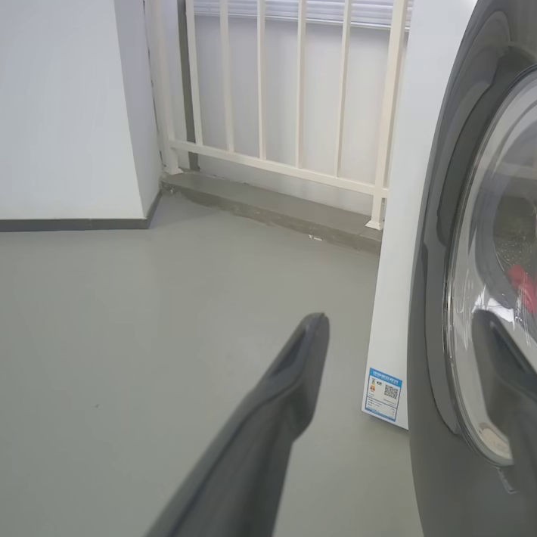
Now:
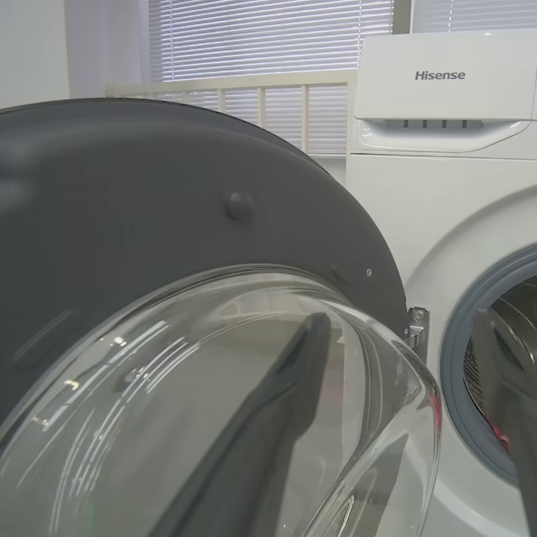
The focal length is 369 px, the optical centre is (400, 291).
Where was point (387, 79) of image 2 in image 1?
out of view
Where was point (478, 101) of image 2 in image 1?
out of view
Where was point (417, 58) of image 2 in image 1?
out of view
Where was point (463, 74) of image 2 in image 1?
out of view
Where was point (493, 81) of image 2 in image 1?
out of view
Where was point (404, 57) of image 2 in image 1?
out of view
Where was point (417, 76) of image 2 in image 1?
out of view
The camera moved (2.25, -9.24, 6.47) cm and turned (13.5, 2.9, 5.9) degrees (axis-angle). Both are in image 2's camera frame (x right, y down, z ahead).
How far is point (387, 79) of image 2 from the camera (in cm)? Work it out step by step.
In image 1: out of view, so can't triangulate
Estimated depth ≈ 41.5 cm
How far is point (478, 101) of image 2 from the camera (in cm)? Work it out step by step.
In image 1: out of view, so can't triangulate
Estimated depth ≈ 39.1 cm
